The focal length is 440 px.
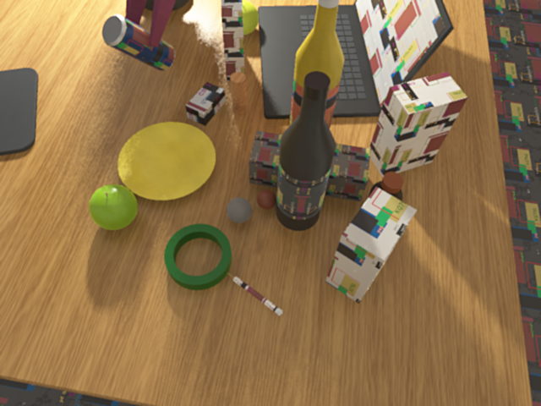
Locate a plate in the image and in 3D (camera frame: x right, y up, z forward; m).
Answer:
(166, 161), at (-0.189, 0.076, 0.810)

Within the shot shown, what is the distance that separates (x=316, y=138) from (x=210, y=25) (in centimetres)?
58.5

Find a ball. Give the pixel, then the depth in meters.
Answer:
(239, 210), 0.719 meters

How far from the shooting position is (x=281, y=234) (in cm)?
74.2

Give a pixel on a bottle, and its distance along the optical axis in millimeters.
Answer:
(305,158), 581 millimeters

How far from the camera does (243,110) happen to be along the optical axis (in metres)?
0.866

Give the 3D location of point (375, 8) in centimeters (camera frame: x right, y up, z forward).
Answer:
(22.3, 41.3, 94.1)

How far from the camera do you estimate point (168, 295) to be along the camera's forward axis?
0.684 metres

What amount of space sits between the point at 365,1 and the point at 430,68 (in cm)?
21.0

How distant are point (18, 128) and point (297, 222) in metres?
0.557

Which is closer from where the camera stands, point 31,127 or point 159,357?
point 159,357

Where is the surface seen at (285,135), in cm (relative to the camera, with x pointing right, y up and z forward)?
(2.0, 9.0, 59.4)

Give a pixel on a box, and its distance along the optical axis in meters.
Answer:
[415, 123], 0.689 meters

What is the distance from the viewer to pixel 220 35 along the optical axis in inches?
39.20

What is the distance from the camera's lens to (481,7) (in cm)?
107.0

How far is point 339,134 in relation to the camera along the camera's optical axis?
0.857 meters

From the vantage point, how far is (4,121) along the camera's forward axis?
842 millimetres

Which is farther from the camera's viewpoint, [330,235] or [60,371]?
[330,235]

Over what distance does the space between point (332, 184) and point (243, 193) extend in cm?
15.8

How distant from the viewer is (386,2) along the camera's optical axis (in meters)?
0.901

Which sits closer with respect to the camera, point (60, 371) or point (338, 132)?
point (60, 371)
